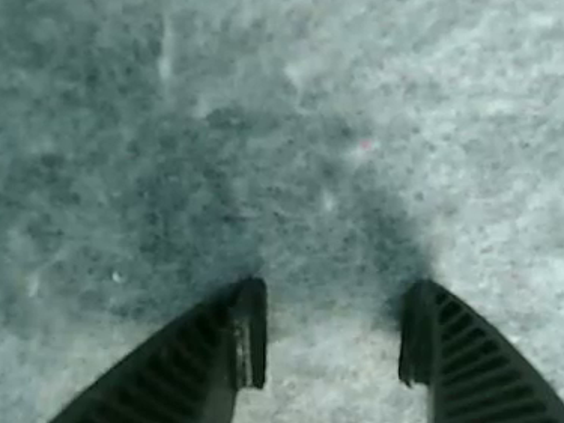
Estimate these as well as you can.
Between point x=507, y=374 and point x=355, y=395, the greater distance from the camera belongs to point x=355, y=395.
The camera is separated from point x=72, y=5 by 110 mm.
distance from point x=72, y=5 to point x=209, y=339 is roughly 58 mm
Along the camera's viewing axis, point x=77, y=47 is 112 mm out.
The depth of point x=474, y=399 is 93 mm.
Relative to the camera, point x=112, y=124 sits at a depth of 114 mm.
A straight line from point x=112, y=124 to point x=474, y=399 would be 71 mm long.
